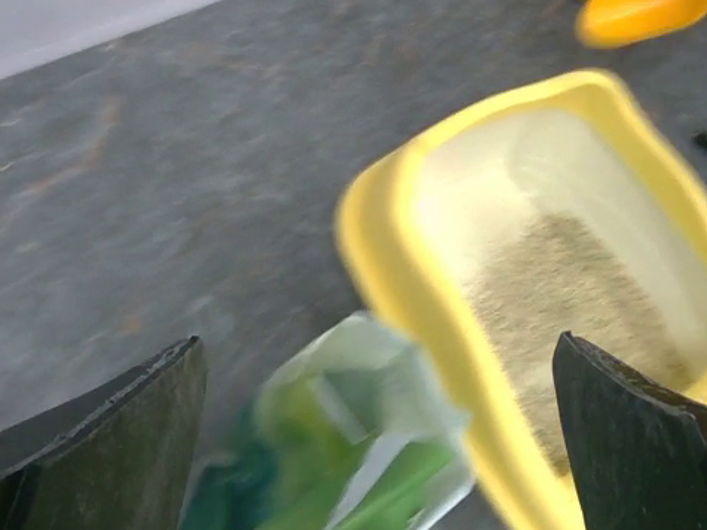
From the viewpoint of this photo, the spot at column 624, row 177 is fifty-seven centimetres away.
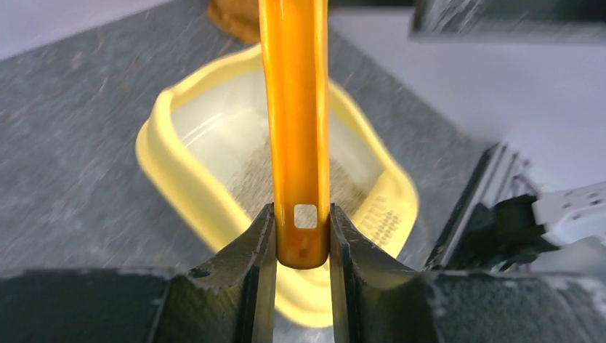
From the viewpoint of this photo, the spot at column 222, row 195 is thirty-three centimetres away.
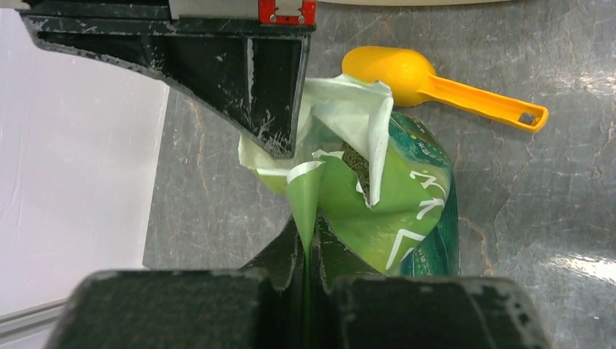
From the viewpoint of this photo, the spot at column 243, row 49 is thirteen centimetres away.
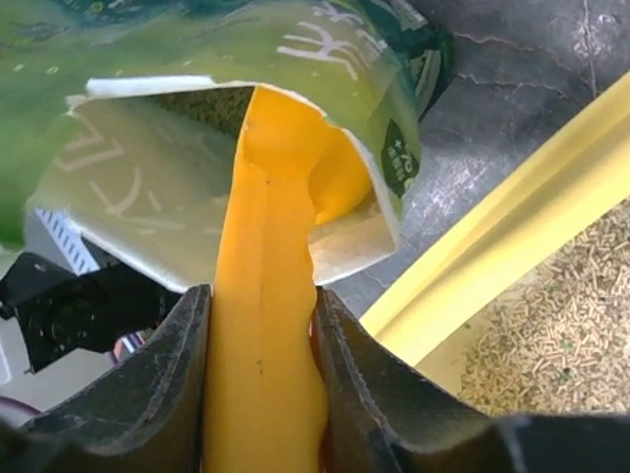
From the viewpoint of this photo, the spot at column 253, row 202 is sixteen centimetres away.
